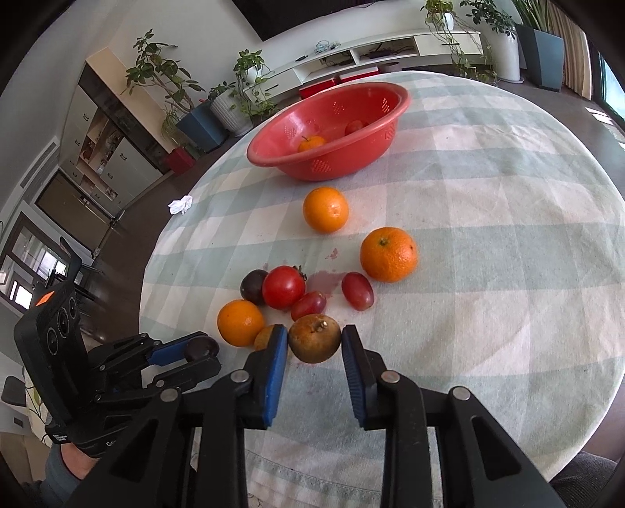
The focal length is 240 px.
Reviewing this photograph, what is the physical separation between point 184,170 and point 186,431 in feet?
10.088

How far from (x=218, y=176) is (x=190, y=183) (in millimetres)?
2094

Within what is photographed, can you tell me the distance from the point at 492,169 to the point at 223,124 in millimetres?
2526

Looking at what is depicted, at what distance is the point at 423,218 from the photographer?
0.563 feet

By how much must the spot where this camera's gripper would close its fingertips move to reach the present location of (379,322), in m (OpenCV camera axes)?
(0.042, -0.004, 0.019)

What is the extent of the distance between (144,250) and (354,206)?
2.346 m

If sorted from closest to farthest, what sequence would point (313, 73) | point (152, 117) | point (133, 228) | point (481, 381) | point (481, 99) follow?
point (481, 381)
point (481, 99)
point (313, 73)
point (152, 117)
point (133, 228)

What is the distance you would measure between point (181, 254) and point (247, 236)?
13.1 centimetres

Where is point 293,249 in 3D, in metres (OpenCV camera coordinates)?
(-0.018, -0.020, 0.216)

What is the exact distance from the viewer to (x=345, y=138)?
16.7 cm

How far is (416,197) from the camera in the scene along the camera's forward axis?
0.184 meters

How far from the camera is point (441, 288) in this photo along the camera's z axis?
13.9cm

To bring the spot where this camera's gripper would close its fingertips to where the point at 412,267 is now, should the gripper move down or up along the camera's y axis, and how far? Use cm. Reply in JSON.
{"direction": "up", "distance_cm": 3.9}

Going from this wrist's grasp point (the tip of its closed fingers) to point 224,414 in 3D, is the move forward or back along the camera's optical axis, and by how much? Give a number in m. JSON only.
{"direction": "back", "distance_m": 0.069}

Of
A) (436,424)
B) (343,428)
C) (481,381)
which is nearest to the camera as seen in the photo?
(436,424)

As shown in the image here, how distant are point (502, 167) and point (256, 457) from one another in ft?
1.027

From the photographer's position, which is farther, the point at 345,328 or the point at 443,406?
the point at 345,328

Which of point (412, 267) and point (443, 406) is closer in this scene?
point (443, 406)

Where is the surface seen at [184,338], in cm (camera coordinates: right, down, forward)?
(-11.1, 5.8, 18.1)

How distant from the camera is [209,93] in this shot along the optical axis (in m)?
1.660

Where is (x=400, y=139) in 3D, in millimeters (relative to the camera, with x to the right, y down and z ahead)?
(102, -153, 234)

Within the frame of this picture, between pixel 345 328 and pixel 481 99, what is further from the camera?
pixel 481 99

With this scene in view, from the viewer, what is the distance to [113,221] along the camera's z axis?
367.6cm

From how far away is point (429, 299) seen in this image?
0.140 meters

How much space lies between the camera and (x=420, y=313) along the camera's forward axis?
0.138 m

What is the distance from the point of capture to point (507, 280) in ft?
0.387

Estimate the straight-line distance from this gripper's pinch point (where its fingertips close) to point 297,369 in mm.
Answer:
43
